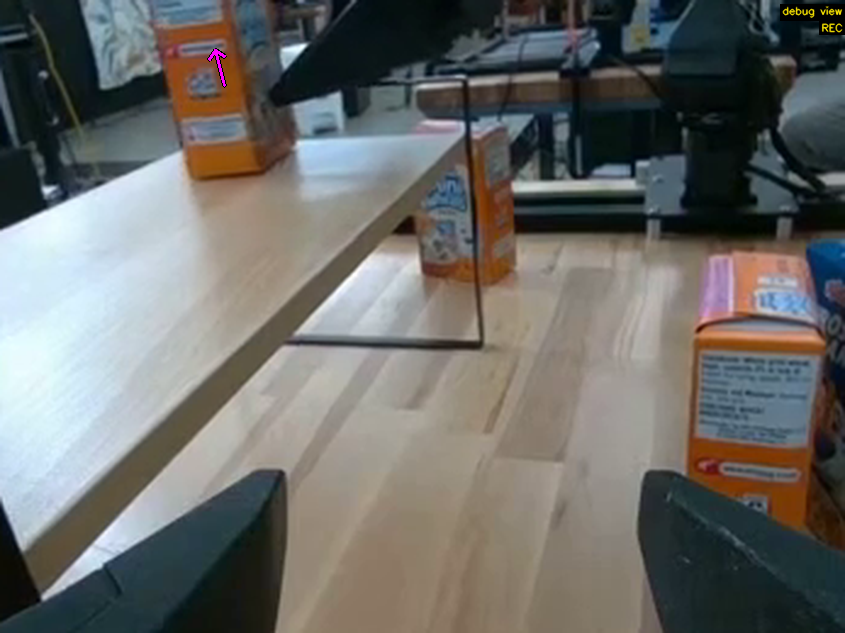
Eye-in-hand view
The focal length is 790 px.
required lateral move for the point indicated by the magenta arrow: left
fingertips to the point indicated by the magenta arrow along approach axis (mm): 340
